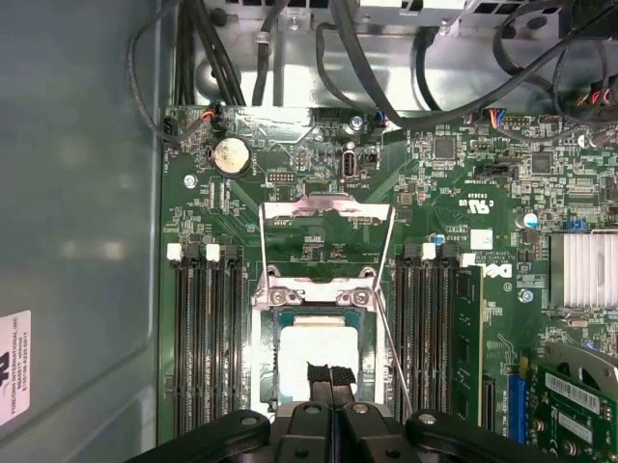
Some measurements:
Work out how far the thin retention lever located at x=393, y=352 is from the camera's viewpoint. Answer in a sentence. The depth of the thin retention lever located at x=393, y=352 is 216 millimetres.
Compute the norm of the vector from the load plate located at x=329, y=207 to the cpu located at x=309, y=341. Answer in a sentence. The distance from the load plate located at x=329, y=207 to the cpu located at x=309, y=341 is 82 millimetres.
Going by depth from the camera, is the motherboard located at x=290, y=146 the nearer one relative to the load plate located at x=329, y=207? No
